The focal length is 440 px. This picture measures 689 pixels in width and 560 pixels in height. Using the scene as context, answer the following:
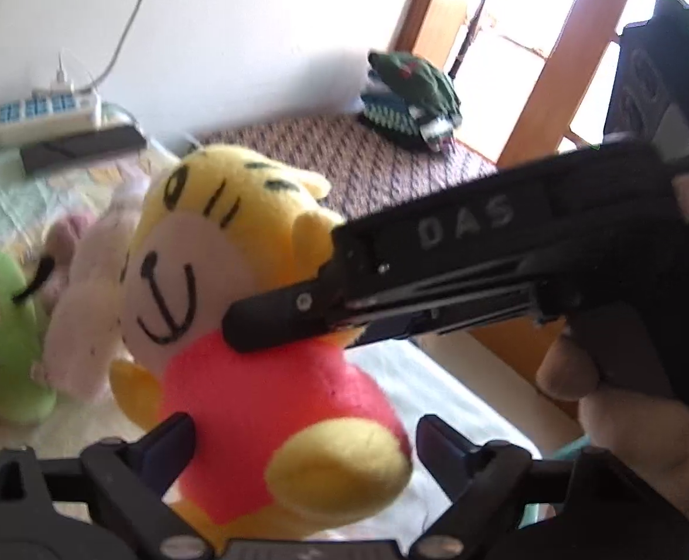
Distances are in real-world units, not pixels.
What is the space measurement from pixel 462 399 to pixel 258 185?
301mm

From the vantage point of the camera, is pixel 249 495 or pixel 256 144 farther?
pixel 256 144

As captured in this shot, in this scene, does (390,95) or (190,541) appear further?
(390,95)

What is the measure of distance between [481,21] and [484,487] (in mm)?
1818

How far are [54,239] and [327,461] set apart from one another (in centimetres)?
32.7

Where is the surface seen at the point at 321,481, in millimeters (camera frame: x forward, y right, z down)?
(104, -5, 52)

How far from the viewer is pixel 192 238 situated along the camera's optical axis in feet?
0.452

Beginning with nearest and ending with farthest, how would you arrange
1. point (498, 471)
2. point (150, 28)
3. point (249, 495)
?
1. point (498, 471)
2. point (249, 495)
3. point (150, 28)

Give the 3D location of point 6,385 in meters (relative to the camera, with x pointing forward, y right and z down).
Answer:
(0.210, -0.213, 0.063)

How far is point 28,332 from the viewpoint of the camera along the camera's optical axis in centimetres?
22.6

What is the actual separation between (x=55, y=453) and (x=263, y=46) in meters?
0.928

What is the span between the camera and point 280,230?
13.1 centimetres

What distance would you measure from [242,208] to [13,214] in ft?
1.318

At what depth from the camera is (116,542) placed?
0.052 metres

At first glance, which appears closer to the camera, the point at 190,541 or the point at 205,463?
the point at 190,541

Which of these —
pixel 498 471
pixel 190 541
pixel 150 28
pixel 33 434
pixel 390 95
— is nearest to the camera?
pixel 190 541

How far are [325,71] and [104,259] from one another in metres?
1.039

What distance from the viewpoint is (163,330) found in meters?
0.143

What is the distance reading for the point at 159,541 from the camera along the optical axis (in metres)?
0.056

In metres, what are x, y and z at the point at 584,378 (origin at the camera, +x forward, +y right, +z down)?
(0.115, 0.072, 0.028)

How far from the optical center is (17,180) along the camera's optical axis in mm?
409

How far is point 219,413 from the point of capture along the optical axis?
0.121 m

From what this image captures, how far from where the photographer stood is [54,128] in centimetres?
48.1
